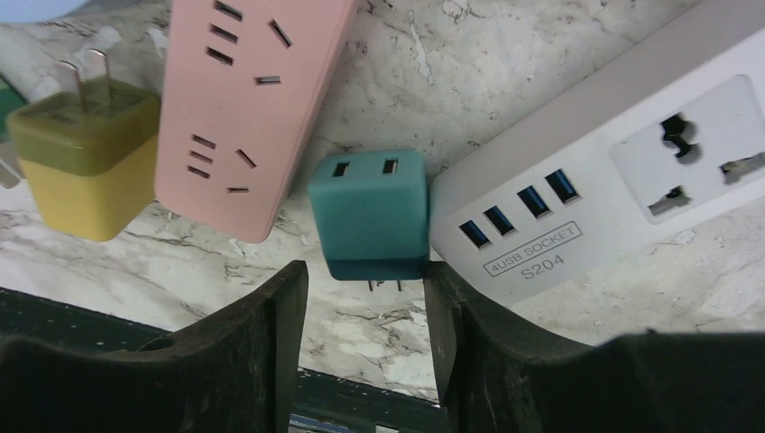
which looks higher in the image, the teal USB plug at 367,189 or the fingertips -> the teal USB plug at 367,189
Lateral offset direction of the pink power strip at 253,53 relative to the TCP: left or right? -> left
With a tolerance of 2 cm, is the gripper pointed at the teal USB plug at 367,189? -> no
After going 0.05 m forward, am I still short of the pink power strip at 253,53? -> no
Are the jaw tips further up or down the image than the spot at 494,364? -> up
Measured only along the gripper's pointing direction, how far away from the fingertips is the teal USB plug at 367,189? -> 0.008 m
